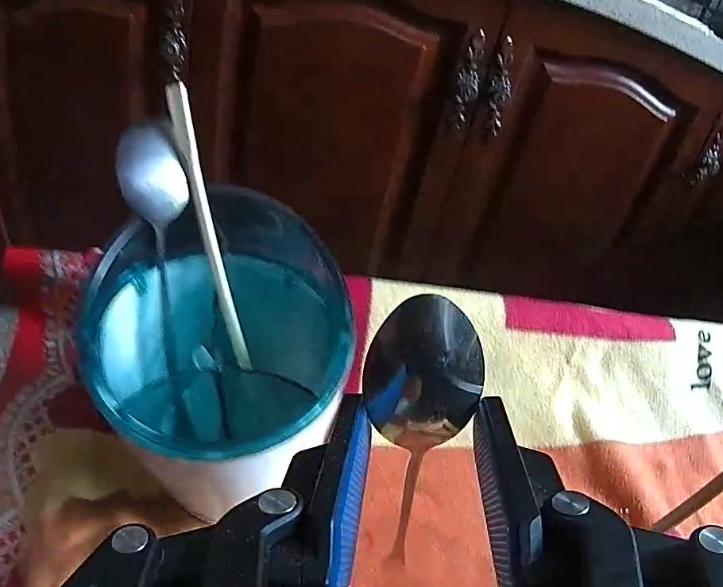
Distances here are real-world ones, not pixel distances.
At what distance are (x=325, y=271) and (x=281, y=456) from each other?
87 mm

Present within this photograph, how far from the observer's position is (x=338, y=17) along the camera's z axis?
0.56 meters

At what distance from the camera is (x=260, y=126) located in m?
0.66

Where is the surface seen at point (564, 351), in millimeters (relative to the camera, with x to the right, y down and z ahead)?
(149, 43, 339)

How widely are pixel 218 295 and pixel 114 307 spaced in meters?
0.05

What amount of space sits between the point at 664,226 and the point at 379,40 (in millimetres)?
600

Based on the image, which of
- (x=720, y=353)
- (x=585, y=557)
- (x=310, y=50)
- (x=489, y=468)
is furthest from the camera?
(x=310, y=50)

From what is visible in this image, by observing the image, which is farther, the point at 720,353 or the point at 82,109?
the point at 82,109

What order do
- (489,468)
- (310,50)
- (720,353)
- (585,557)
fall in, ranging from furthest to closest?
1. (310,50)
2. (720,353)
3. (489,468)
4. (585,557)

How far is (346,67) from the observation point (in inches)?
23.82

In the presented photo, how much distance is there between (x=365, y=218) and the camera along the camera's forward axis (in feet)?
2.54

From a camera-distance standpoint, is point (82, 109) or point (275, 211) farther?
point (82, 109)

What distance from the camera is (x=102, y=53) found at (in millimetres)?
569

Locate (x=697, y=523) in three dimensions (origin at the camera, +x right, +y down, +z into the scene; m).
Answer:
(0.250, 0.177, 0.277)

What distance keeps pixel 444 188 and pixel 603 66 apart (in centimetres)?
30.8

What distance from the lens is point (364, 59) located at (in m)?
0.60

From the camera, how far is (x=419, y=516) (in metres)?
0.27

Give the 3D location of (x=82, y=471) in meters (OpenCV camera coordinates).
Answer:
(-0.176, 0.108, 0.254)

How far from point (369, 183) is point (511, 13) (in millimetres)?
324

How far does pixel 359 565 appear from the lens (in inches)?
9.68

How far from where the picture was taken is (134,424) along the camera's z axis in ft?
0.55

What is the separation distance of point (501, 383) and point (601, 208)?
1.823ft

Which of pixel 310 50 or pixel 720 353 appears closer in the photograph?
pixel 720 353
